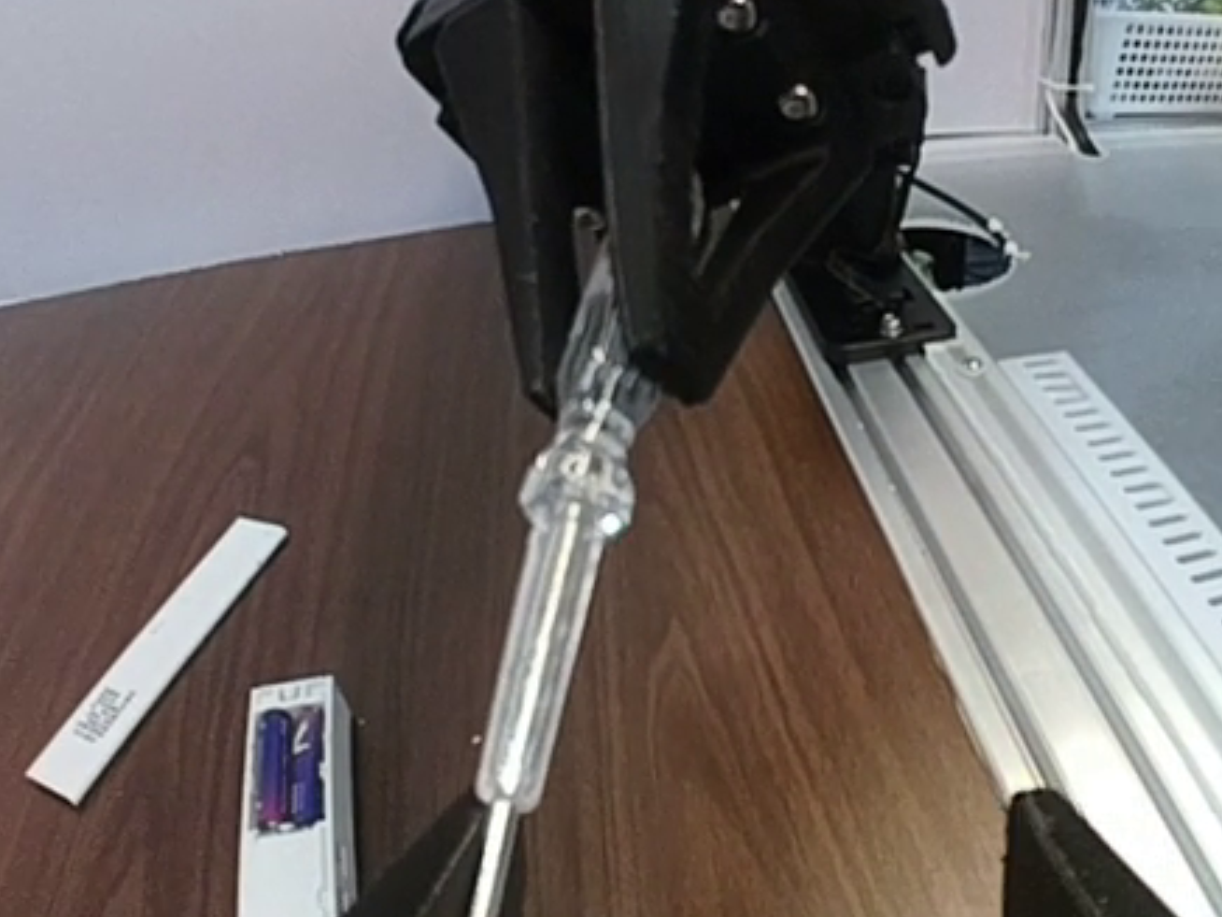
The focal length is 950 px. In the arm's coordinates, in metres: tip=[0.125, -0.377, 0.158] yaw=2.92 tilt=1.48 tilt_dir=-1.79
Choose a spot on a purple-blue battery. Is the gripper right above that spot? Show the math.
Purple-blue battery: at (270, 727)
Going straight down, the gripper lands: below the picture
Gap right in the picture ≈ -0.160 m
Gap up in the picture ≈ 0.102 m
Picture right, in the arm's axes = (cos(yaw), sin(yaw)) = (cos(2.92), sin(2.92)) = (-0.976, 0.220)
Picture up, in the arm's axes = (-sin(yaw), cos(yaw)) = (-0.220, -0.976)
Move = gap right * picture right + gap up * picture up = -0.160 * (-0.976, 0.220) + 0.102 * (-0.220, -0.976) = (0.134, -0.135) m
Target = tip + move = (0.125, -0.377) + (0.134, -0.135) = (0.259, -0.512) m
Length of the move = sqrt(0.134^2 + (-0.135)^2) = 0.190 m
Lined up (within 0.02 m)? 0.190 >= 0.02, so no
